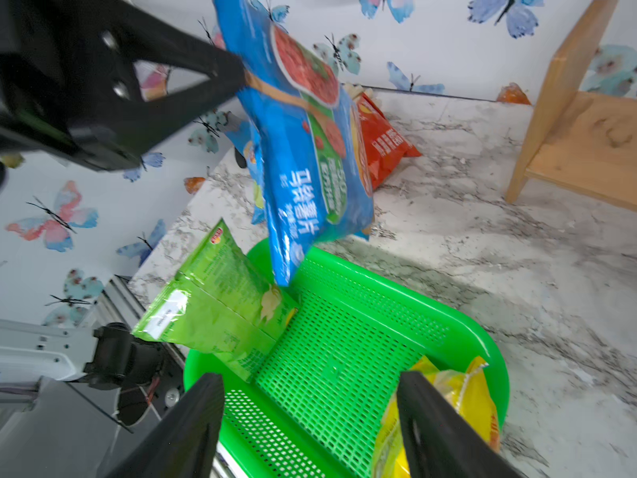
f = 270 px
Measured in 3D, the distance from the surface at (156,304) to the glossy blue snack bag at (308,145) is 11.2 inches.
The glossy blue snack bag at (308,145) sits 6.2 inches from the camera.
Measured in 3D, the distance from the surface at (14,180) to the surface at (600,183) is 37.3 inches.
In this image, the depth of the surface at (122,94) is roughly 4.4 inches.
